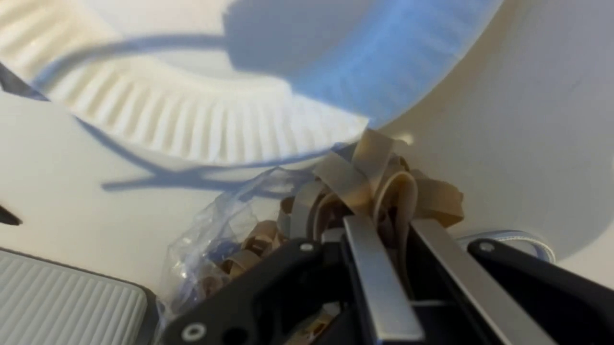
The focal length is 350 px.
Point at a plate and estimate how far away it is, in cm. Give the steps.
Location: (229, 82)
Endpoints: (27, 82), (437, 82)
Size in pixels = 437 − 27 = 410 px
Physical size ≈ 18.0 cm
Distance = focal length × physical size ÷ size in pixels = 350 × 18.0 ÷ 410 = 15.4 cm
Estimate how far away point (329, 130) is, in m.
0.168
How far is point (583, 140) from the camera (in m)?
0.192
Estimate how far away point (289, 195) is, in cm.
21.3
